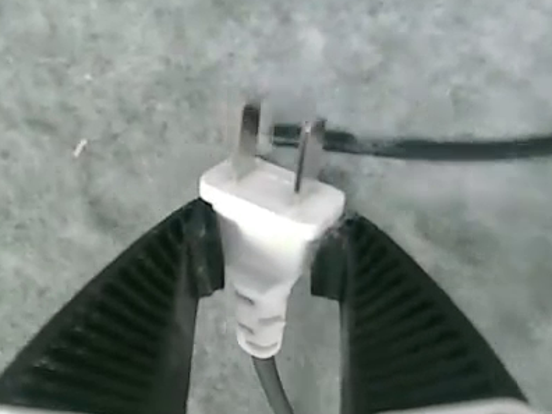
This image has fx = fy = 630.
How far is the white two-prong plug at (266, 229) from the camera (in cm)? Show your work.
True size ≈ 2.2 cm
Edge pixels: (202, 199), (310, 250)
Apparent size = √((310 - 202)² + (250 - 199)²) = 119 px
Distance = focal length · true size / apparent size = 630 · 2.2 / 119 = 11.6 cm
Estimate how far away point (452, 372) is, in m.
0.081
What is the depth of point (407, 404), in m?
0.076
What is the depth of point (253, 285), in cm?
12.1
